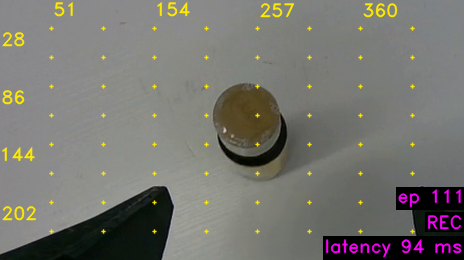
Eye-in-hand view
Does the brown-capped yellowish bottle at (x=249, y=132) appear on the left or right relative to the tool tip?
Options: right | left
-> left
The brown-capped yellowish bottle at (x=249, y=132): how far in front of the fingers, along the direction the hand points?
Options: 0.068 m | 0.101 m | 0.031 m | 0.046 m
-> 0.031 m
